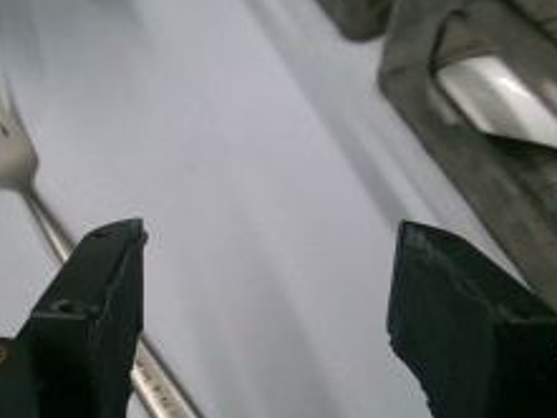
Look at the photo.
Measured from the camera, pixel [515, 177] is 18.6 cm away.
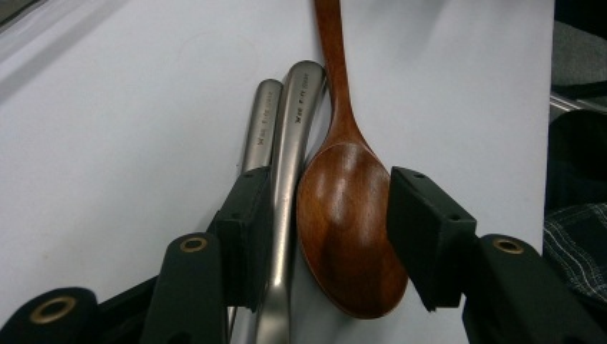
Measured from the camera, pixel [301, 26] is 16.9 cm away.
